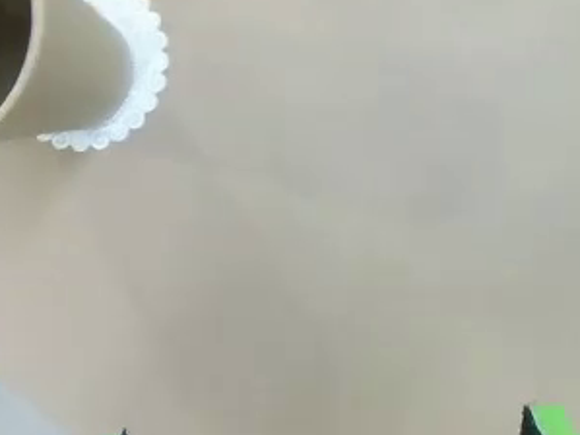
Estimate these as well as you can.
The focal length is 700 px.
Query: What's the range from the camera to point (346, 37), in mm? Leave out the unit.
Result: 368
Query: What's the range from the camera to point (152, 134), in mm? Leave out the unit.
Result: 373
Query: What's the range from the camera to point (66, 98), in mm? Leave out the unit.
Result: 274
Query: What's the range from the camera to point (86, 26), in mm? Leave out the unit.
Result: 277
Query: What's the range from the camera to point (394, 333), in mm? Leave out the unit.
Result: 382
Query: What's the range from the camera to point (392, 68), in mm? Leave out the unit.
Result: 370
